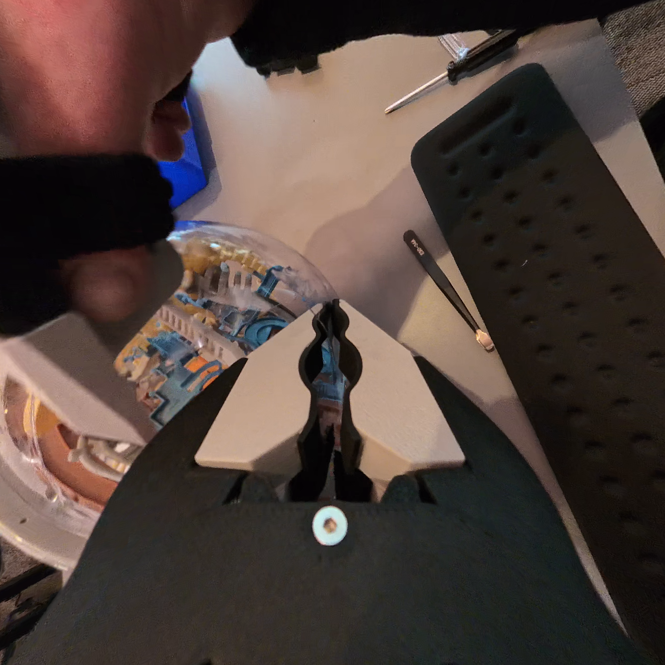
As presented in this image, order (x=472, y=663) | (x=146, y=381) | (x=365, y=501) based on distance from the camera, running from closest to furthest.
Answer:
(x=472, y=663) → (x=146, y=381) → (x=365, y=501)

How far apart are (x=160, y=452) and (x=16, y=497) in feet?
0.351

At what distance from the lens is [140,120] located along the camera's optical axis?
7.4cm

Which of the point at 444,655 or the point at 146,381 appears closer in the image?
the point at 444,655

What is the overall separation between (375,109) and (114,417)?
31.9 centimetres

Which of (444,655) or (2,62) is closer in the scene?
(444,655)

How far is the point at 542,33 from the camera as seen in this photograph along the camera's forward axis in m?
0.216

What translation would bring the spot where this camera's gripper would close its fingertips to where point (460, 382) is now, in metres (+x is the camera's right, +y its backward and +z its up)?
(0.103, -0.073, -0.056)

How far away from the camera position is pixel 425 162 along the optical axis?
232 mm

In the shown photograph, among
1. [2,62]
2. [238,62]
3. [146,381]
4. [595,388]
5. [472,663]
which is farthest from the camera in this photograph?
[238,62]

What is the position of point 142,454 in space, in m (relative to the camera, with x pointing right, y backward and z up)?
(-0.044, -0.065, -0.028)

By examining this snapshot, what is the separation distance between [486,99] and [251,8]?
18.8 cm

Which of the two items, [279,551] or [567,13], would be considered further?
[567,13]

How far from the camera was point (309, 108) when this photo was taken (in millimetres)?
297

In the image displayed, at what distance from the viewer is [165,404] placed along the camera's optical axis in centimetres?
13.1

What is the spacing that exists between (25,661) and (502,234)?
0.852 feet

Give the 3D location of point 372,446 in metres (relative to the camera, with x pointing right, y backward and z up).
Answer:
(0.010, -0.067, -0.028)

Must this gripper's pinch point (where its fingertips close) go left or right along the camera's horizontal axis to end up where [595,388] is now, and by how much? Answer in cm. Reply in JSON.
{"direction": "right", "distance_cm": 16.5}

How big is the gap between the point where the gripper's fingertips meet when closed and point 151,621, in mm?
128

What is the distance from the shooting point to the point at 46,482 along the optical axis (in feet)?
0.380

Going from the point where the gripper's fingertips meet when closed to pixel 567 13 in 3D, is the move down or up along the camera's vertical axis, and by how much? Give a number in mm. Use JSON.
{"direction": "up", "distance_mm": 148}

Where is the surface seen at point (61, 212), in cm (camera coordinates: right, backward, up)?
(-6.4, -6.6, 2.8)

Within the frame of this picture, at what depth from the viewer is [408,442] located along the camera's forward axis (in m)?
0.068

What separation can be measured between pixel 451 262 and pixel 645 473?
0.586ft

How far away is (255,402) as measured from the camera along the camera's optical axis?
0.078 meters

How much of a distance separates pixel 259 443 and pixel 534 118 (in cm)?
26.9

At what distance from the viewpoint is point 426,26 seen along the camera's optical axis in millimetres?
131
